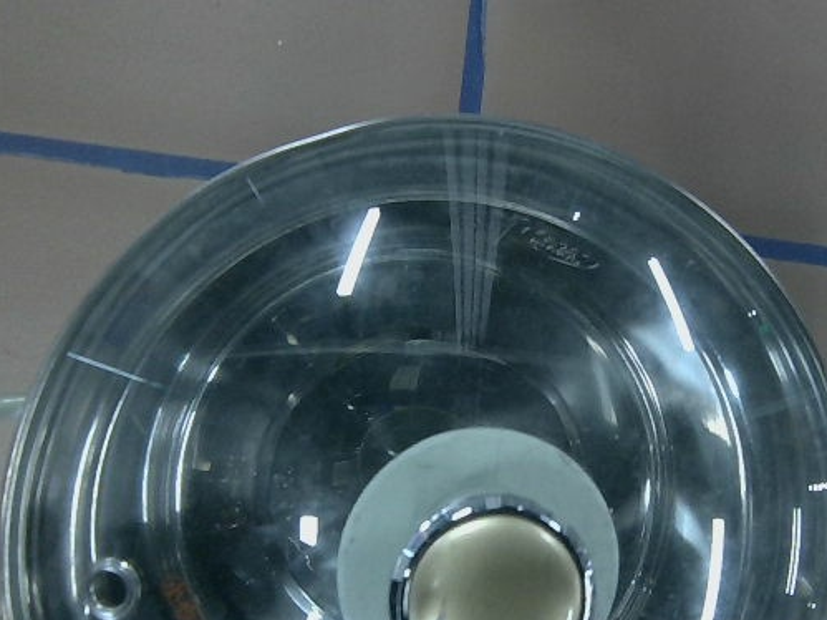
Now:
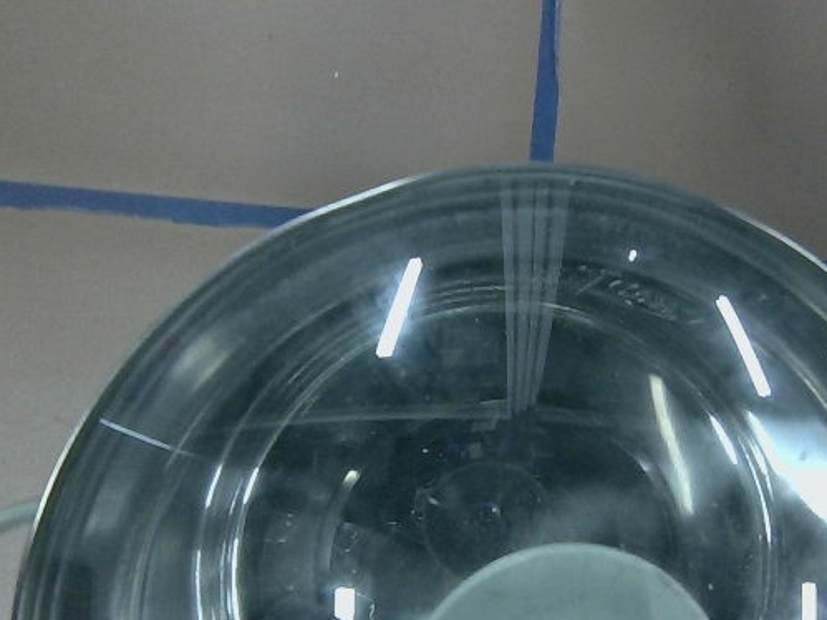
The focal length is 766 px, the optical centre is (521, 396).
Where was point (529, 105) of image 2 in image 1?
[457, 79]
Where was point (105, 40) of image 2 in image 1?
out of view
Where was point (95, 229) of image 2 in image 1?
[46, 175]
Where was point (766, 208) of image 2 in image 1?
[669, 182]
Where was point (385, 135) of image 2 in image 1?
[324, 100]
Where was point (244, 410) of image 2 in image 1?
[188, 324]
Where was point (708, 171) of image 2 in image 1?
[618, 147]
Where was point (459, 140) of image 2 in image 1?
[393, 108]
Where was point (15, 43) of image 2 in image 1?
out of view
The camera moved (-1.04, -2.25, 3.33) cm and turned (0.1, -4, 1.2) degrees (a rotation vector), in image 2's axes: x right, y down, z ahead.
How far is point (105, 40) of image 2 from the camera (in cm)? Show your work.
Match in image 1: out of view, so can't triangulate
Depth by eye ≈ 29.4 cm
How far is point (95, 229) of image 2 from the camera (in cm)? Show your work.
Match in image 1: (46, 175)
Lens distortion: small
With the camera's turn undone = (46, 175) rotated by (-0.1, 4, -1.2) degrees = (113, 194)
Parallax in y = 194 − 229 = -35 px
Pixels from centre = 194 − 396 = -202 px
Depth = (focal length × move down − pixels from centre × move ahead) ÷ parallax = (766 × (-2.25) − (-202) × 3.33) ÷ (-35) = (-1723.5 − (-672.66)) ÷ (-35) = -1050.84 ÷ (-35) = 30.0 cm
